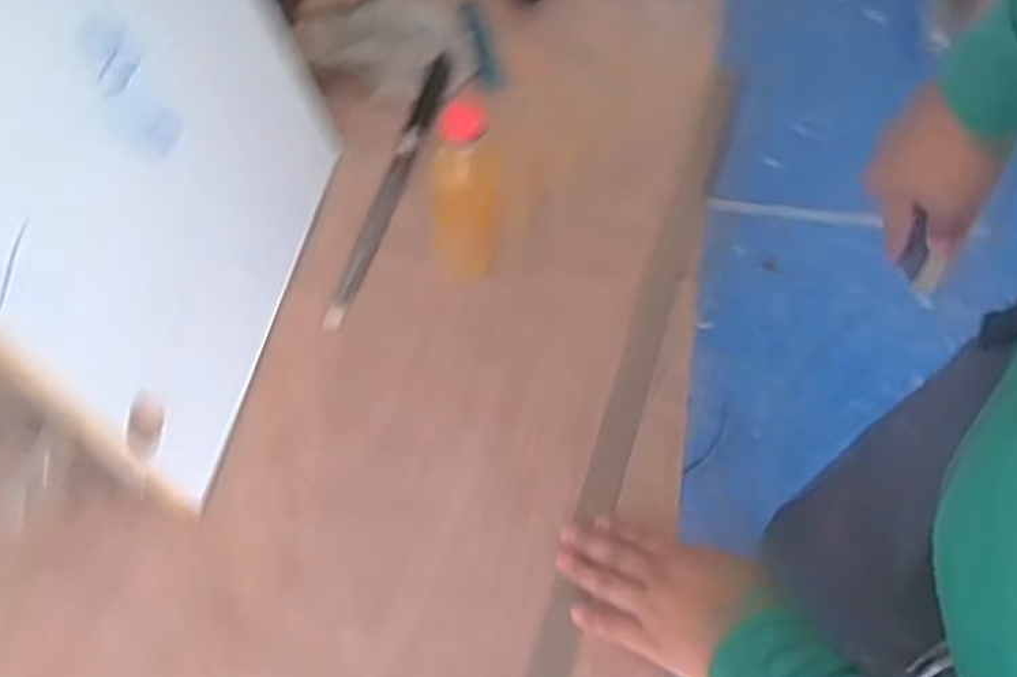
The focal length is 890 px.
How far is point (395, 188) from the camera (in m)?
0.83
